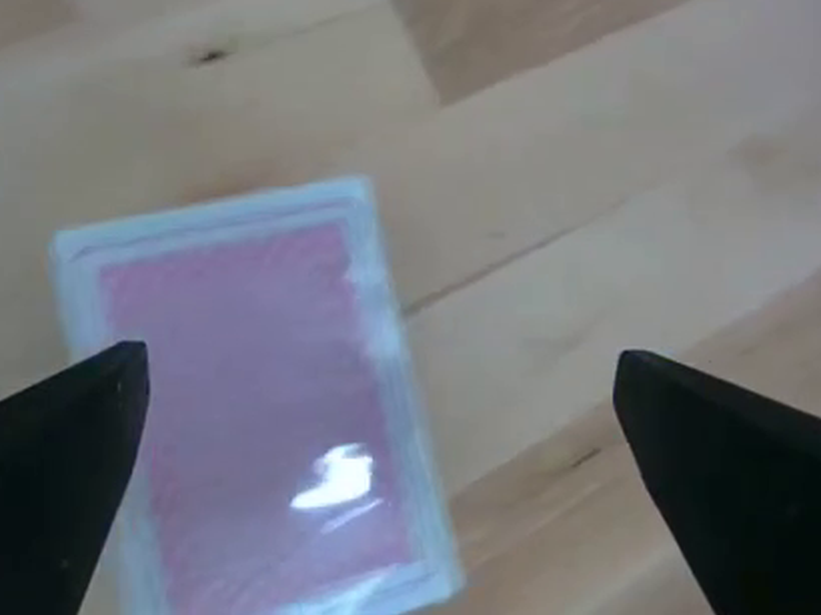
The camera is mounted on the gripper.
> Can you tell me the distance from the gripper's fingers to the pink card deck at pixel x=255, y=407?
I estimate 5.2 centimeters.
